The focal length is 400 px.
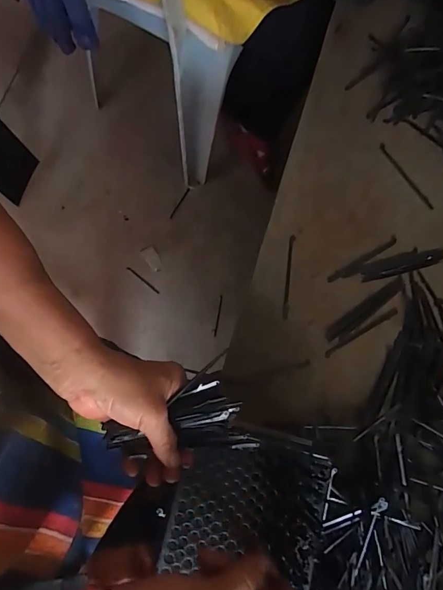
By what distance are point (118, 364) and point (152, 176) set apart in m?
0.926

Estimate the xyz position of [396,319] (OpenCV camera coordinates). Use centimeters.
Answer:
(22.2, 3.3, 52.4)

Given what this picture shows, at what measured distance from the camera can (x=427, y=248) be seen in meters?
0.561

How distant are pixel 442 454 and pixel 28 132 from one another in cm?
116.6

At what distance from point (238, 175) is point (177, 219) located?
0.201m

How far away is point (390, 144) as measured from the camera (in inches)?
23.32

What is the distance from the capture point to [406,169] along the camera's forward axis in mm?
592

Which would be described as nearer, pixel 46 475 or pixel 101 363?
pixel 101 363

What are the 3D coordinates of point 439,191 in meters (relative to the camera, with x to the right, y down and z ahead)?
(0.297, -0.140, 0.585)

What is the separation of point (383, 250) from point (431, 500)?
308mm

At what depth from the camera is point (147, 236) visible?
1053 millimetres

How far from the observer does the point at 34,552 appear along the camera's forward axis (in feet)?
1.042

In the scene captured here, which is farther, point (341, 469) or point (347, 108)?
point (347, 108)

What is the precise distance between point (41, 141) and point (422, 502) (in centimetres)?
115.8

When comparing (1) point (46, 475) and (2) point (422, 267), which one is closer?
(1) point (46, 475)

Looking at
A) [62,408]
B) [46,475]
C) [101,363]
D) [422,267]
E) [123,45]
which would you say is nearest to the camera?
[101,363]

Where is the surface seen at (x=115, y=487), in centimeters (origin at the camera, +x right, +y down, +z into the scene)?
(-11.5, 21.0, 40.8)

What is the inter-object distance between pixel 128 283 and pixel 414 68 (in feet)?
2.366

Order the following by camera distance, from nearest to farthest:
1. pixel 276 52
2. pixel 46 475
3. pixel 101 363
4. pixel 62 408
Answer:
pixel 101 363 → pixel 46 475 → pixel 62 408 → pixel 276 52

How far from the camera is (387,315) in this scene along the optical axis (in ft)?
1.723

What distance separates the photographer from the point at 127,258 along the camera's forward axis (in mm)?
1035

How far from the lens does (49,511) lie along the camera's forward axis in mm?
325

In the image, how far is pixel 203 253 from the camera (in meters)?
1.045
